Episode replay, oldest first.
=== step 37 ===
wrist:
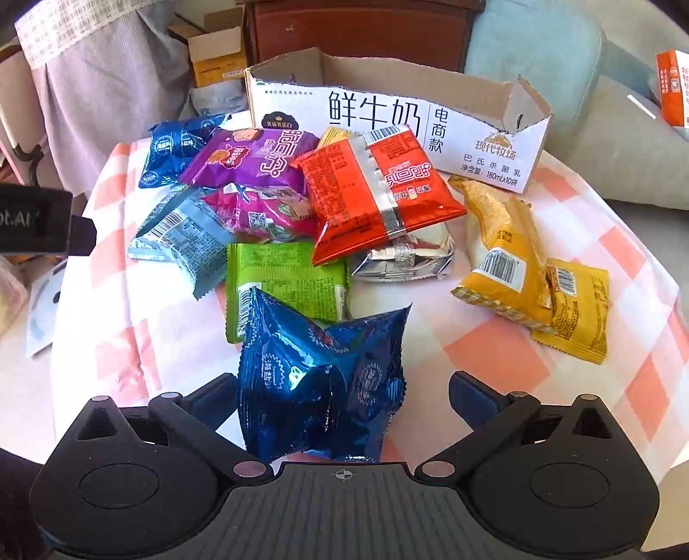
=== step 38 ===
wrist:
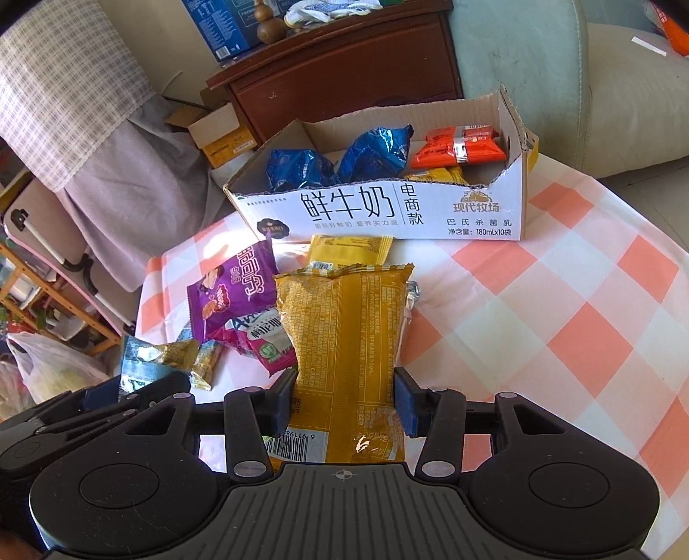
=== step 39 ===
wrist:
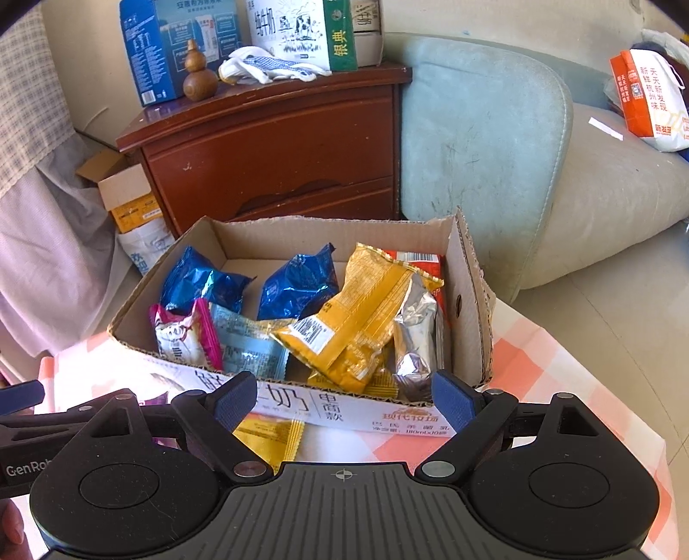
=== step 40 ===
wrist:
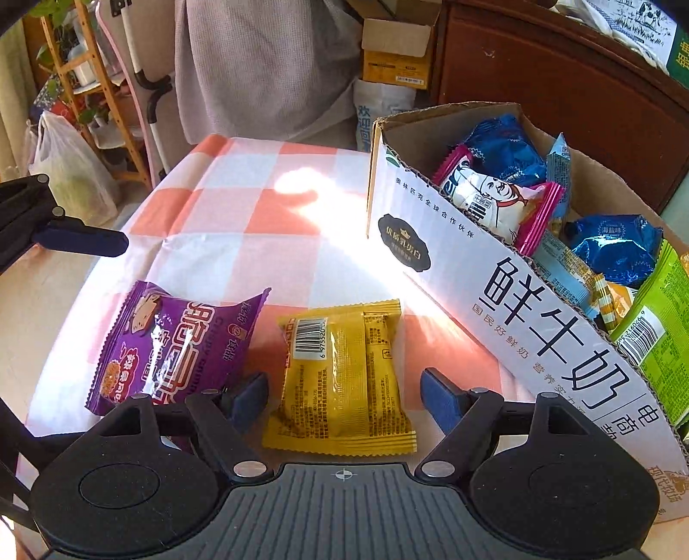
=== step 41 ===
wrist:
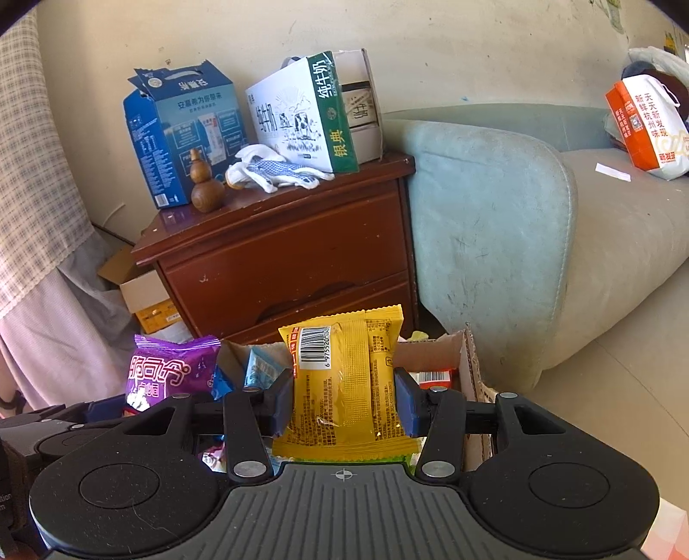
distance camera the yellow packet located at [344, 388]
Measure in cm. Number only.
12.8
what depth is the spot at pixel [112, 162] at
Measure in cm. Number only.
64.2
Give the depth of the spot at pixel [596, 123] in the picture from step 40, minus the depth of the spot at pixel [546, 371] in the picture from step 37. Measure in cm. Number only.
12.2
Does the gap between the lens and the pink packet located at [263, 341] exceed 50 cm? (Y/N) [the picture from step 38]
N.
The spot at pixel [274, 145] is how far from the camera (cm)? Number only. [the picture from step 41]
62.1
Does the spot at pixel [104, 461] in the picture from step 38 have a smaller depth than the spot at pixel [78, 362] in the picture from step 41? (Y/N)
Y.
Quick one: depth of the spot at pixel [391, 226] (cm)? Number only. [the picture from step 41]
56.3
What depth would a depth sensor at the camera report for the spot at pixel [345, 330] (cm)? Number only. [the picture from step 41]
14.1
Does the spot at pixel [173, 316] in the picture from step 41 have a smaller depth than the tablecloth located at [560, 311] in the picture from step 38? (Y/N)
N.
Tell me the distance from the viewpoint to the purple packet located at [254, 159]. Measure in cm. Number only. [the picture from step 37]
22.5
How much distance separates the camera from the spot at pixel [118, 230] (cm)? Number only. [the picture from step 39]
58.1
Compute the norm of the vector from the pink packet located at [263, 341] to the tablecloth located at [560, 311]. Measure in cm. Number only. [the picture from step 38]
22.2
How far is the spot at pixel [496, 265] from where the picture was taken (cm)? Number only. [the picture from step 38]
24.4
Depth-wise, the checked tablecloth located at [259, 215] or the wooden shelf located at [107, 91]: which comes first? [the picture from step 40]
checked tablecloth
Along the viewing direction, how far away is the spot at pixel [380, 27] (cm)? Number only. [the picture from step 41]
66.5
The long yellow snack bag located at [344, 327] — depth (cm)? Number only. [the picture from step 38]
13.0
